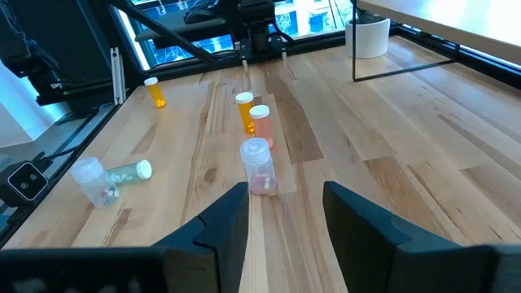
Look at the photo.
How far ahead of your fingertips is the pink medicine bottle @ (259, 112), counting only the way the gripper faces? 24.5 centimetres.
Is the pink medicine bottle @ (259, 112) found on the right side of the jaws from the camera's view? No.
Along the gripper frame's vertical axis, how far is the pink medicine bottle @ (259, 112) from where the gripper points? Down: 2.3 centimetres.
